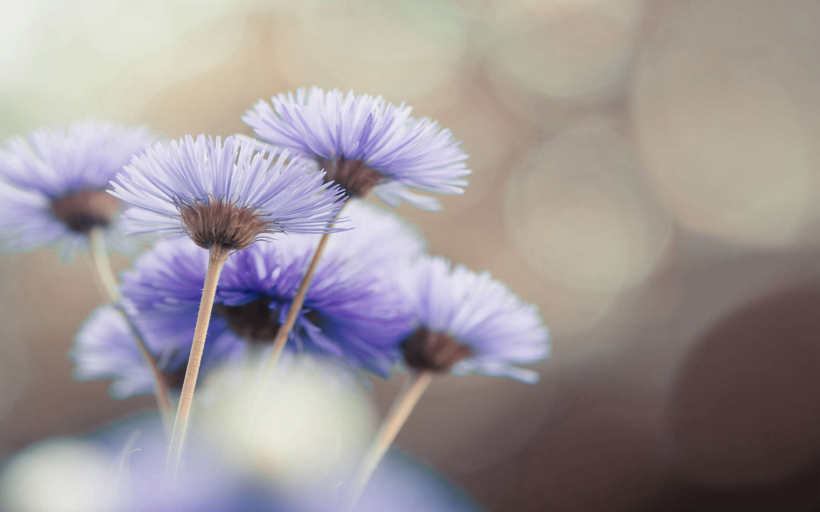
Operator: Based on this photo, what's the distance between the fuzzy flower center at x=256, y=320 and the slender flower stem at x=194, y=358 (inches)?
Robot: It's about 1.1 in.
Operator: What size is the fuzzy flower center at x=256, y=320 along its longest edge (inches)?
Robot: I'd say 0.6 in.
